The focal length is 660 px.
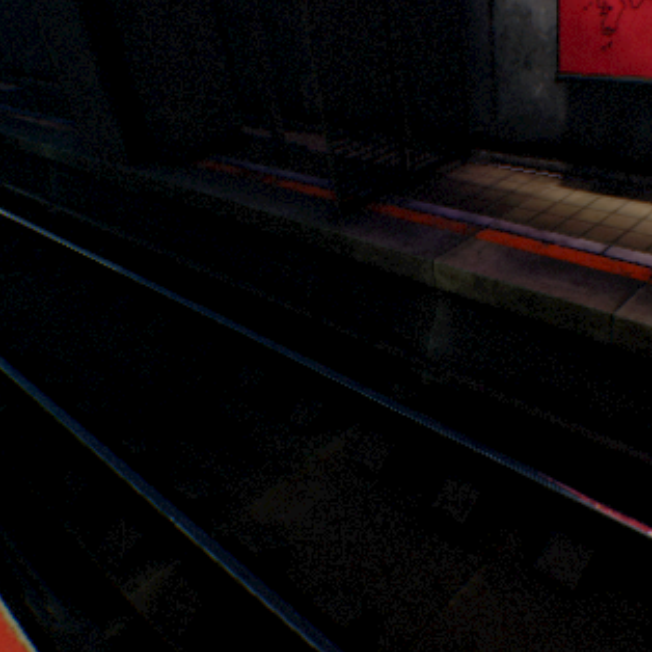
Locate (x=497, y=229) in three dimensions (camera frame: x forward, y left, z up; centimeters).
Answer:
(707, -192, 106)

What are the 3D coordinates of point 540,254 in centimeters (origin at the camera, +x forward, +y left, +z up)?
(642, -219, 73)

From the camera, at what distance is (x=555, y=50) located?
24.7 feet

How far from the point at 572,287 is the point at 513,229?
4.61ft

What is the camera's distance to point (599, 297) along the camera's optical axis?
5549 millimetres

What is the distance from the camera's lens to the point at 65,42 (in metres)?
11.0

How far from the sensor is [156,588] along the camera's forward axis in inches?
215

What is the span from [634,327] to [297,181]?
5.57m

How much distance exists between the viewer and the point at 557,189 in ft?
25.3

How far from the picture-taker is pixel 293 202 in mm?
8825

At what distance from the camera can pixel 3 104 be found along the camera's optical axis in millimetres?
18123

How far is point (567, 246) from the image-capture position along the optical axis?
6442 millimetres

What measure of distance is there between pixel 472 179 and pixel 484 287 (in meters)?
2.65

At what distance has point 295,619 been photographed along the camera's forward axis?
451 cm

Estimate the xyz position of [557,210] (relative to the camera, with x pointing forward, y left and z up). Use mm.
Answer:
(7201, -2654, 1312)
